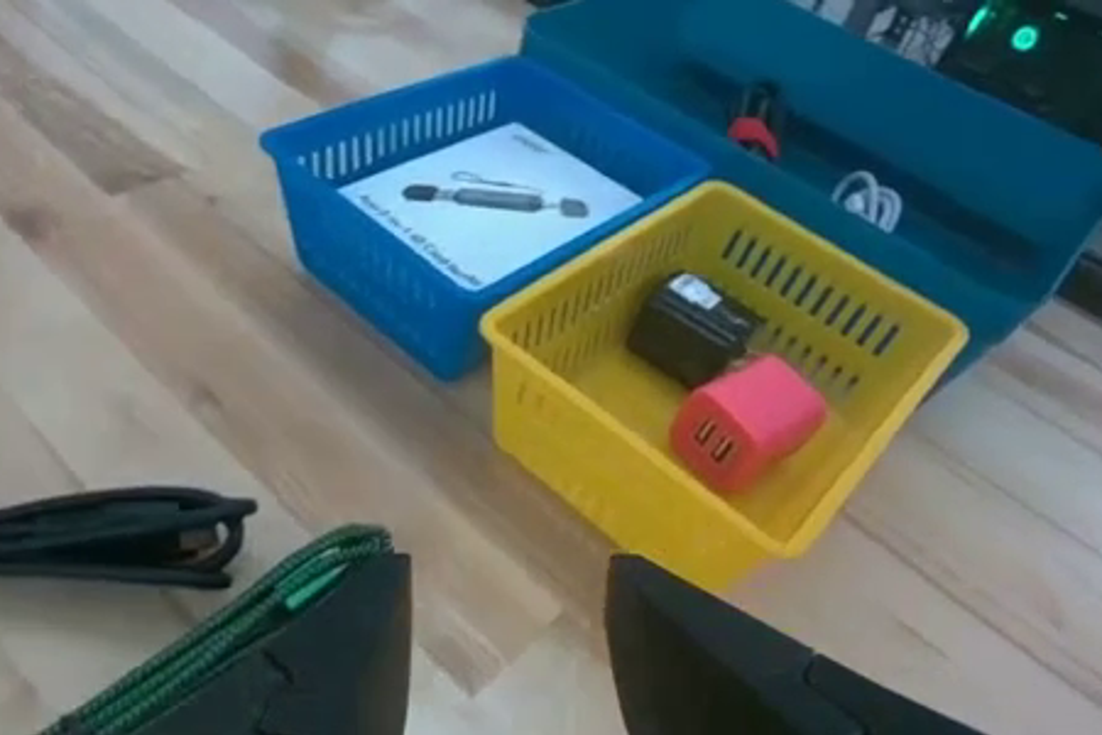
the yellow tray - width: 11.4 cm
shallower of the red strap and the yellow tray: the yellow tray
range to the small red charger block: 27.6 cm
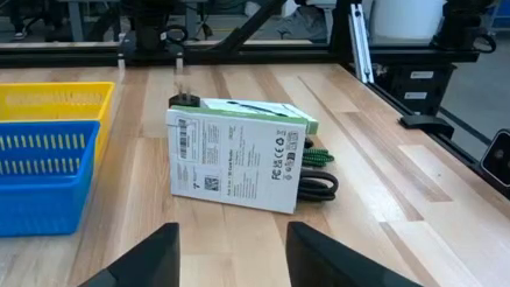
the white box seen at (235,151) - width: 11.6 cm
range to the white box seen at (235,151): 32.4 cm
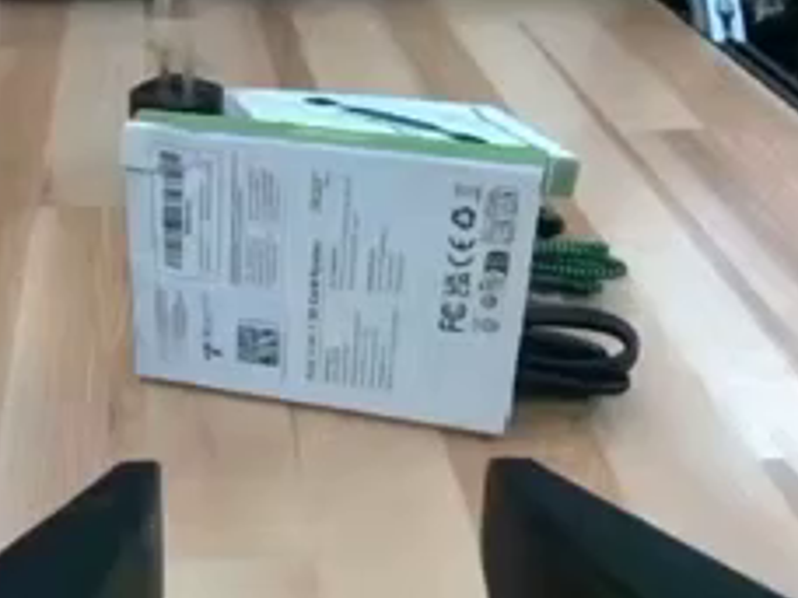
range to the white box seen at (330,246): 32.4 cm
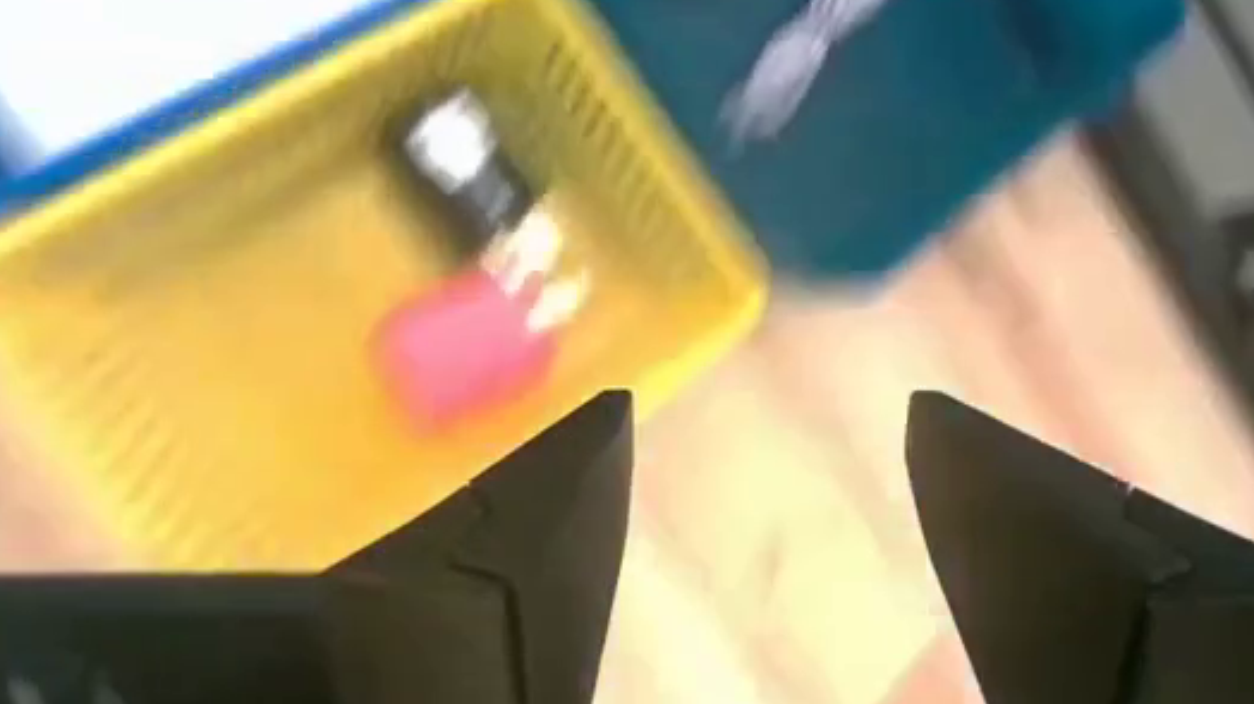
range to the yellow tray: 21.6 cm
